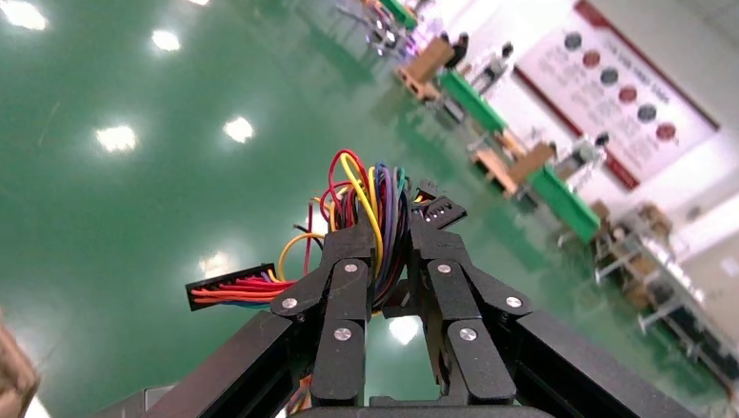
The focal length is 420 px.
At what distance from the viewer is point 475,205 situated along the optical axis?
4806 millimetres

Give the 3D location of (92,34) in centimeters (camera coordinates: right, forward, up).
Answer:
(-139.9, 206.0, 88.1)

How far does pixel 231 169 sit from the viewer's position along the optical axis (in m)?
2.17

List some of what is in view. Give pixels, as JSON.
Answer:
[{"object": "wires", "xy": [369, 203]}]

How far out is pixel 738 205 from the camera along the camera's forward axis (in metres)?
6.68

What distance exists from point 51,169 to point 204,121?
90.1 centimetres

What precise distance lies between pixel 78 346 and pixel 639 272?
7605 millimetres

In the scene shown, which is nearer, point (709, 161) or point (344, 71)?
point (344, 71)

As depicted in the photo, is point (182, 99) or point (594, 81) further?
point (594, 81)

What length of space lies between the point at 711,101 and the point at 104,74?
8507mm

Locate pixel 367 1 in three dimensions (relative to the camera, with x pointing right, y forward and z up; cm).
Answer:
(-4.5, 727.3, 363.7)

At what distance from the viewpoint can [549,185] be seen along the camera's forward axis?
641.7 centimetres

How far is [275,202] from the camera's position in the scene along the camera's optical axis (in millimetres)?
2253

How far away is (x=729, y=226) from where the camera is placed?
6747mm

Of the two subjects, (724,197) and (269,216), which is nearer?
(269,216)

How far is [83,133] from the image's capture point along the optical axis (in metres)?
1.65

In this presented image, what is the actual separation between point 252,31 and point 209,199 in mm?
2143

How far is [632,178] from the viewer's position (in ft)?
24.39
